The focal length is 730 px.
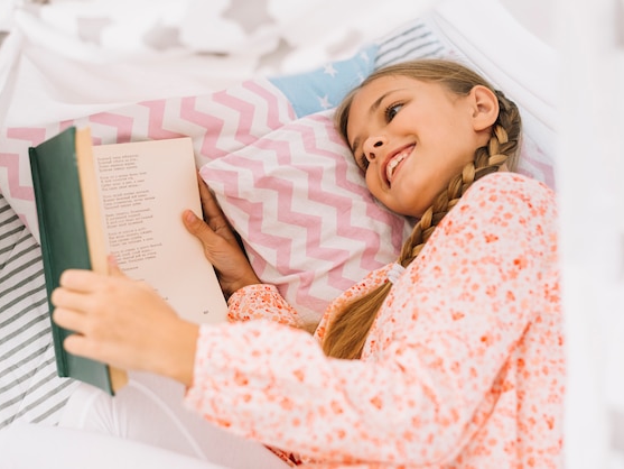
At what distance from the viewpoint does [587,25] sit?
0.56m

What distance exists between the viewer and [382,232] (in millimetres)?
1218

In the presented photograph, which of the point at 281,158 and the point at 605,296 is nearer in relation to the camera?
the point at 605,296

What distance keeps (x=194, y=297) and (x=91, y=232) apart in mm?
486

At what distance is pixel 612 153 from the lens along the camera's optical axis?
573 mm

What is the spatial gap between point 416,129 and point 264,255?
0.33 meters

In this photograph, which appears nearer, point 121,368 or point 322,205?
point 121,368

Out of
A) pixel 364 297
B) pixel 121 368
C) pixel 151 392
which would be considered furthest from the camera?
pixel 364 297

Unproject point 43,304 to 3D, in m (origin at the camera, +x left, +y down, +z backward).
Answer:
(0.42, 0.11, -1.13)

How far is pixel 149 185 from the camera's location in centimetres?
117

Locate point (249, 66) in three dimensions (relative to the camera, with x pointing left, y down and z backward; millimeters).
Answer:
(62, -166, -721)

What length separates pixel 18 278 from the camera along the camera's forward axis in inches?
44.4

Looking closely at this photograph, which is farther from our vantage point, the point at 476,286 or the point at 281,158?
the point at 281,158

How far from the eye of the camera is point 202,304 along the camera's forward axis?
119cm

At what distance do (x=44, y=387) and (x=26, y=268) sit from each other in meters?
0.20

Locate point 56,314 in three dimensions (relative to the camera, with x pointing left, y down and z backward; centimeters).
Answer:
(25, 8, -70)

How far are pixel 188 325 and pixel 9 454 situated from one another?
0.29 meters

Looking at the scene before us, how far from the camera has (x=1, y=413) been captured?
1005 mm

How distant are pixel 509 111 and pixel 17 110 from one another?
2.43ft

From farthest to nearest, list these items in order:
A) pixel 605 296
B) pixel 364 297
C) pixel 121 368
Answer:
pixel 364 297 → pixel 121 368 → pixel 605 296

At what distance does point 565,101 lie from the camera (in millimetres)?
587

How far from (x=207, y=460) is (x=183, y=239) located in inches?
15.7

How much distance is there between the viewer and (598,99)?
1.87ft
